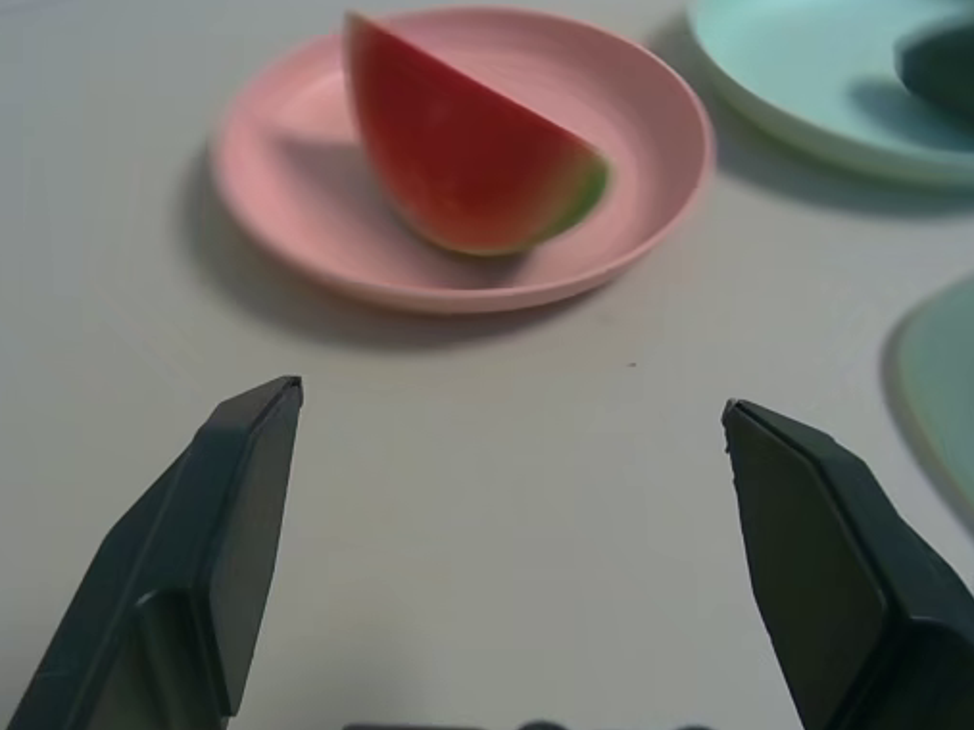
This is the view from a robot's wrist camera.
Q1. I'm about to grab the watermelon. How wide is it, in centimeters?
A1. 5.5

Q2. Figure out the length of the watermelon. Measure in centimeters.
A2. 8.9

